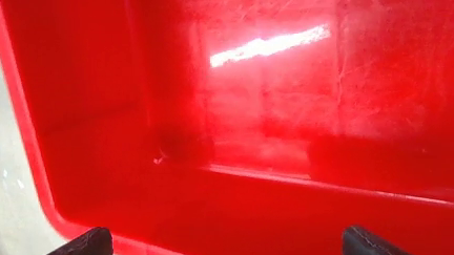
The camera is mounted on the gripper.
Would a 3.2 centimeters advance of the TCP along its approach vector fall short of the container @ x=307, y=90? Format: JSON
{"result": true}
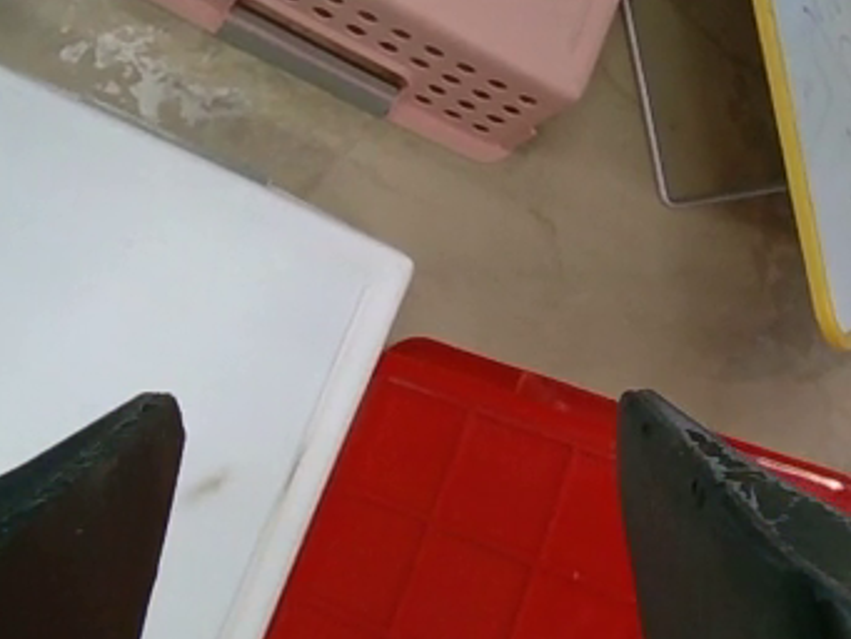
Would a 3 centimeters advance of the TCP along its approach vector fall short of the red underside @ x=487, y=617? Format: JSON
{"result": true}
